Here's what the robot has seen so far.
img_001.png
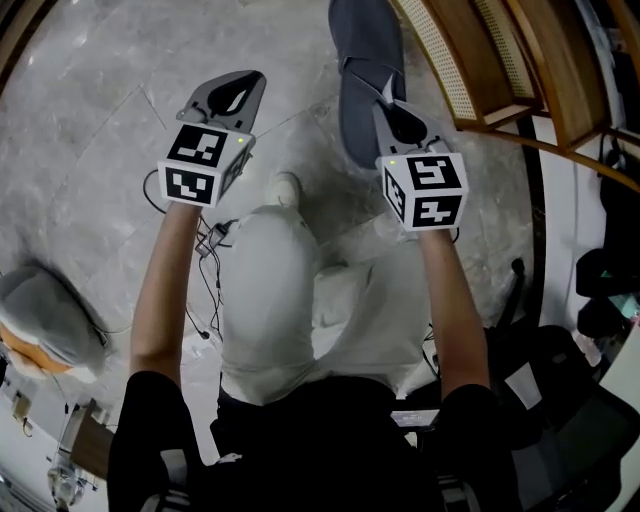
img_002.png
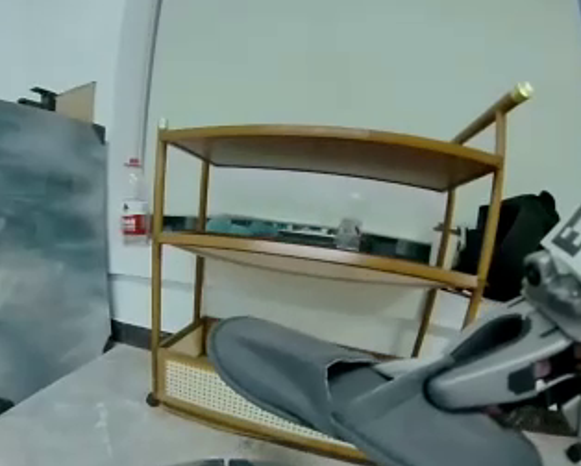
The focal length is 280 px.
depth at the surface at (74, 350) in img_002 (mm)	661
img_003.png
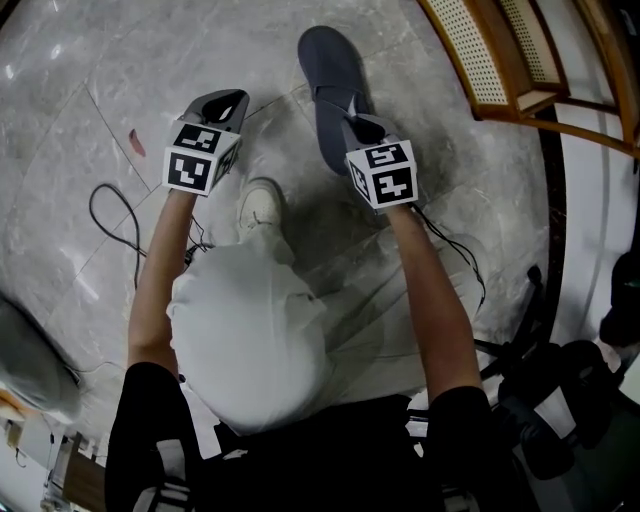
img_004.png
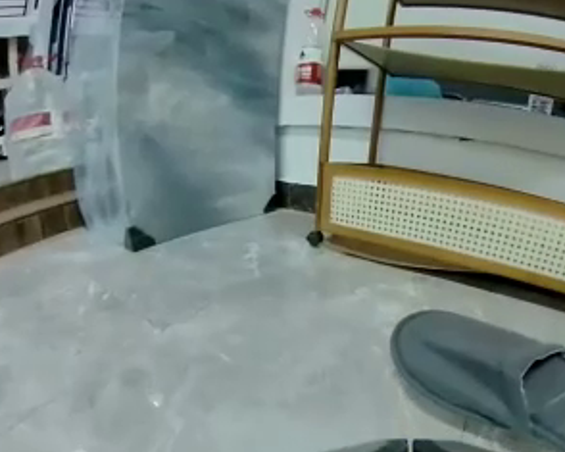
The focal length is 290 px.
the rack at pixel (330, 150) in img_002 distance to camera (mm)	590
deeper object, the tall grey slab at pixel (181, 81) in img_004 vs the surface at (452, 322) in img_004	tall grey slab at pixel (181, 81) in img_004
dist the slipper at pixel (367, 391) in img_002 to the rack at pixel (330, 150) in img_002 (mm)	485
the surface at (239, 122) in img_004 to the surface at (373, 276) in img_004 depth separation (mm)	384
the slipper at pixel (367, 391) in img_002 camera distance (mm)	198
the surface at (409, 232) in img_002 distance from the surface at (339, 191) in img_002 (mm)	268
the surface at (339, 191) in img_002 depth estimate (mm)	965
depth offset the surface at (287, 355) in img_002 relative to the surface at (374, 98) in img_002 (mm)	-721
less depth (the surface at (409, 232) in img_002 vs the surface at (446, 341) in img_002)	surface at (446, 341) in img_002
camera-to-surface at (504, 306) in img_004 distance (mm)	379
